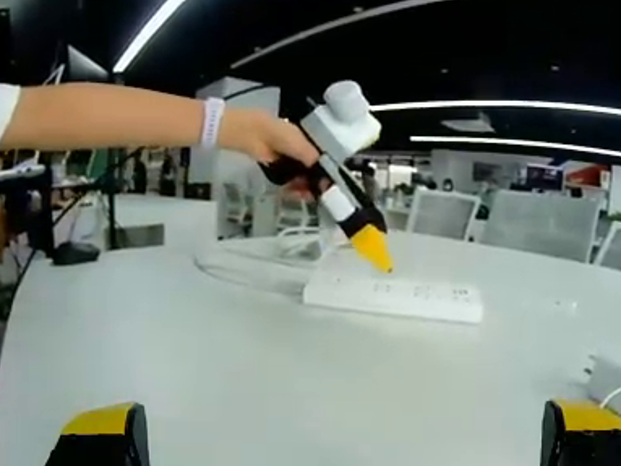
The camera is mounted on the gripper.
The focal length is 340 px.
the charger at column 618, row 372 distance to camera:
15 centimeters
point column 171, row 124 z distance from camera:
31 centimeters
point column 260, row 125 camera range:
35 centimeters
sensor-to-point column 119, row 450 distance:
7 centimeters
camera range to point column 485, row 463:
14 centimeters
